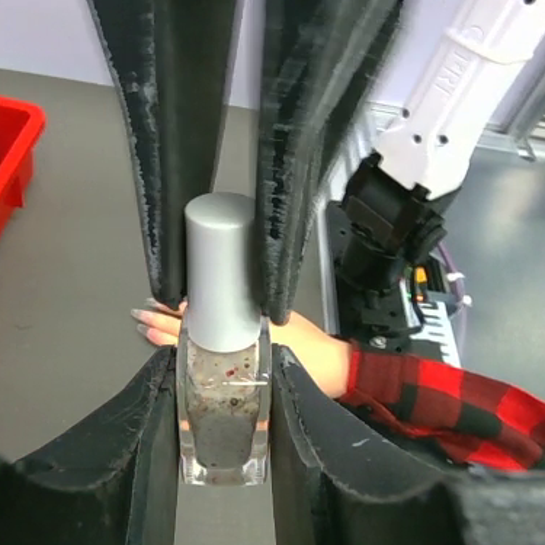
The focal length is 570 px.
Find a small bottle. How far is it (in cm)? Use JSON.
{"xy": [224, 348], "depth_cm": 11.9}
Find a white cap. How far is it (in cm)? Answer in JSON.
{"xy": [224, 314], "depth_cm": 11.5}
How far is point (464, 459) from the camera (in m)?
0.452
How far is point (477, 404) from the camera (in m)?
0.450
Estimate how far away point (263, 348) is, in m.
0.122
